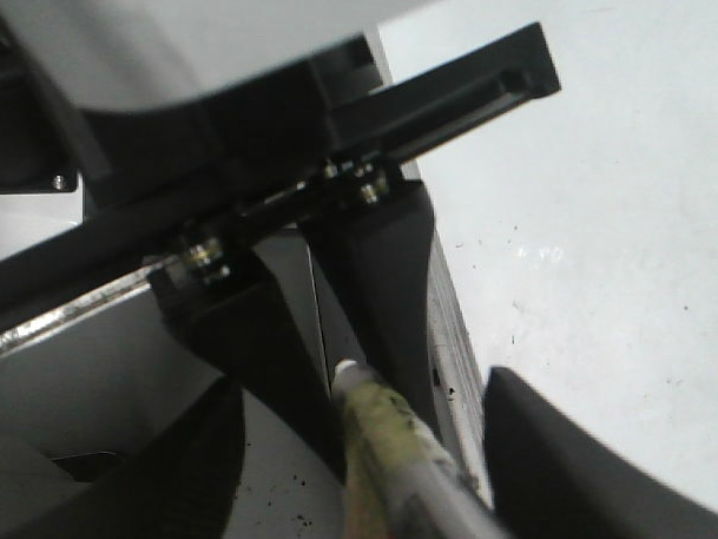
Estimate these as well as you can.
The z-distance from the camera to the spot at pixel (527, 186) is 0.31 meters.
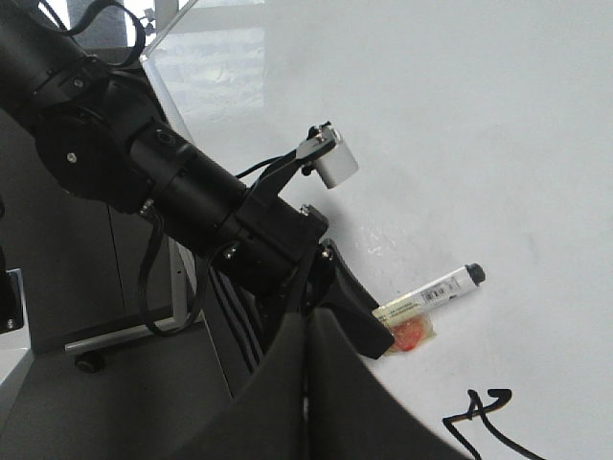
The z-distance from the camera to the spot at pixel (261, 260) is 0.28 meters.
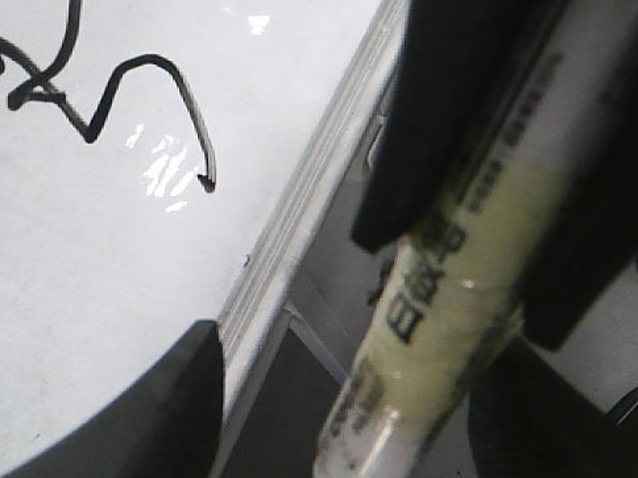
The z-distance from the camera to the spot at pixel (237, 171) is 0.25 meters.
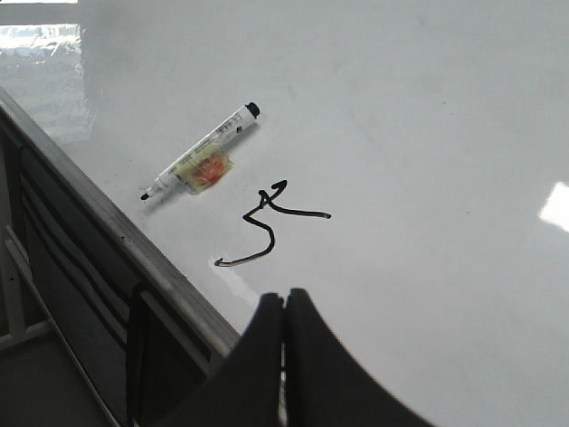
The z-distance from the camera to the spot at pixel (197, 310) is 0.35 meters.
